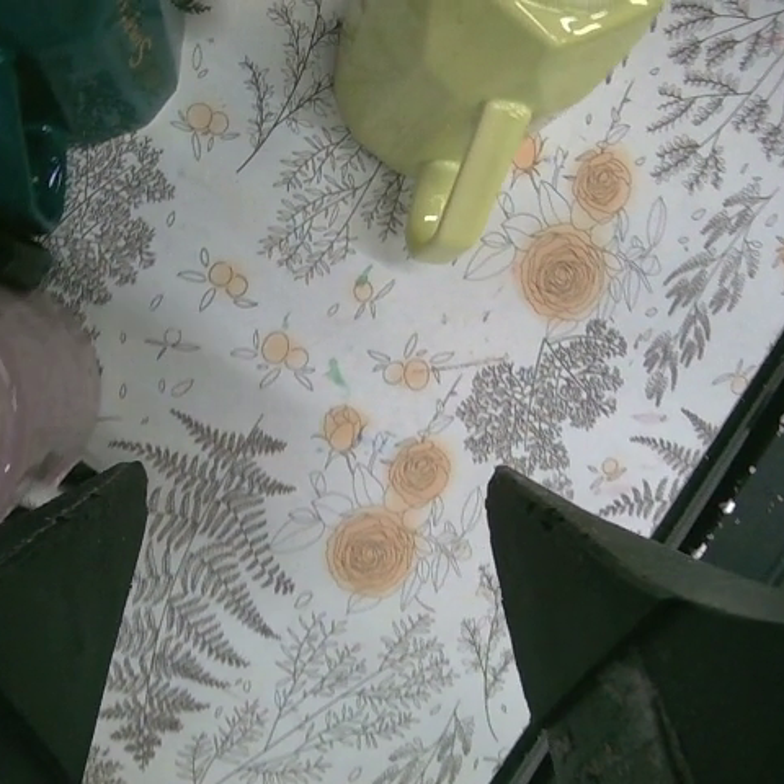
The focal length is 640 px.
Input: If I exchange the positions of the teal mug at pixel (x=51, y=74) and the yellow mug at pixel (x=443, y=82), which way does the teal mug at pixel (x=51, y=74) travel in this photo, left or right?
Output: right
Input: Would pushing the yellow mug at pixel (x=443, y=82) to the right, as seen from the camera, move it toward the teal mug at pixel (x=51, y=74)?
Output: no
